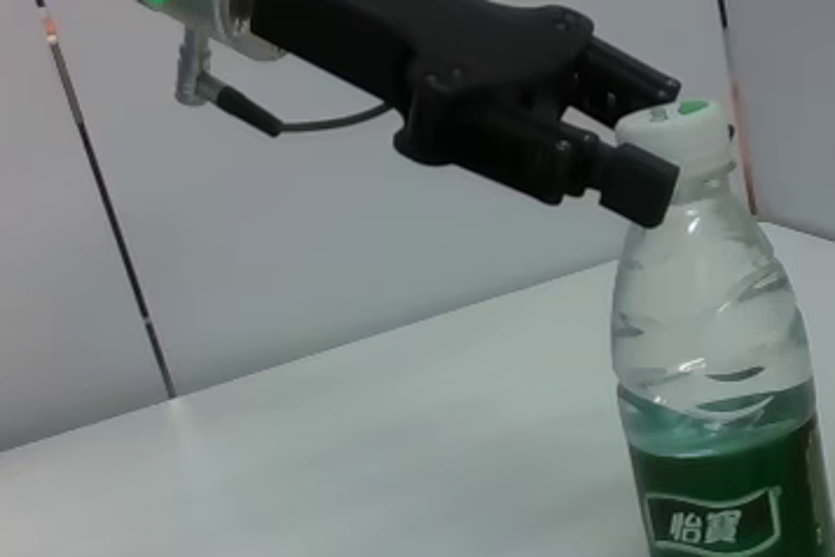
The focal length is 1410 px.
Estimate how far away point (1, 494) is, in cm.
77.1
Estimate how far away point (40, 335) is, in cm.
84.4
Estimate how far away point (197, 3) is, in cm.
42.8
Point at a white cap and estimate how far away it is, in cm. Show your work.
Position in the image: (686, 134)
Edge pixels: (641, 147), (731, 134)
Size in pixels = √((731 - 641)² + (147 - 134)²) = 91 px
True size ≈ 2.6 cm
Distance from the camera = focal length × true size / size in pixels = 1410 × 2.6 / 91 = 40.3 cm
